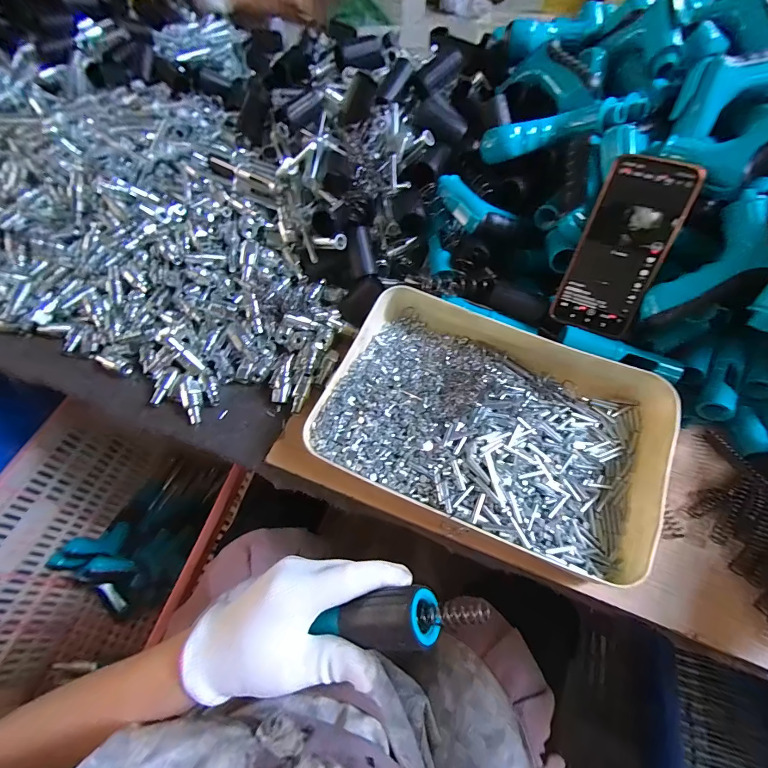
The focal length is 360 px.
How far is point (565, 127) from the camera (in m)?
0.382
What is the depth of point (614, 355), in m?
0.367
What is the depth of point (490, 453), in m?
0.346
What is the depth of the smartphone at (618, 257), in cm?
36.0
